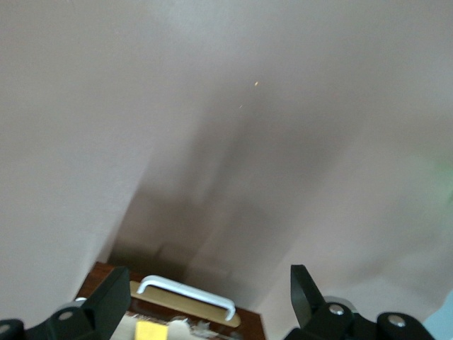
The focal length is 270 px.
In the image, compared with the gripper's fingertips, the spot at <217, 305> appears lower.
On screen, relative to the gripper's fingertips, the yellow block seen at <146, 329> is lower.
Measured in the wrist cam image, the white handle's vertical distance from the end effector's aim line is 0.143 m down.
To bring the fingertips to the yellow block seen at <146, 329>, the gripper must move 0.119 m to the left, 0.227 m down and 0.252 m forward.
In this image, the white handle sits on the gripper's left.
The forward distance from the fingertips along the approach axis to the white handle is 0.254 m.
